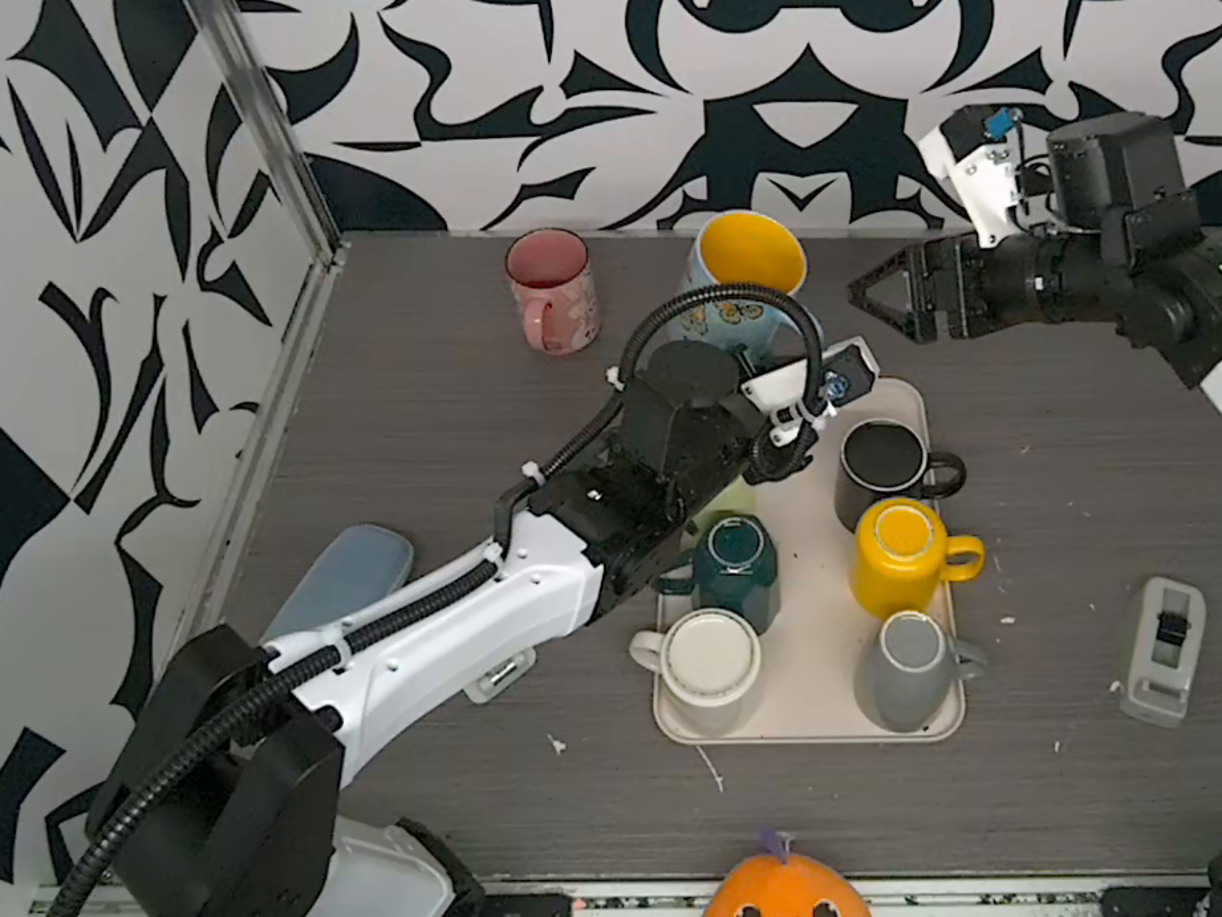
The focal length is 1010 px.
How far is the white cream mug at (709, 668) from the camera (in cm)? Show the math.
Real size ≈ 8.9 cm
Endpoints: (662, 699), (756, 637)
Size in pixels = √((756 - 662)² + (699 - 637)²) = 113 px
Depth = focal length × real size / size in pixels = 1010 × 8.9 / 113 = 79.5 cm
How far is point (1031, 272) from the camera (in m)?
0.619
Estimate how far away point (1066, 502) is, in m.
1.006
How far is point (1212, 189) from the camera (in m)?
1.241
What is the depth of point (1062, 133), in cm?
56.9
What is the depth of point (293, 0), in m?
1.029
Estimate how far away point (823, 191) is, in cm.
123.7
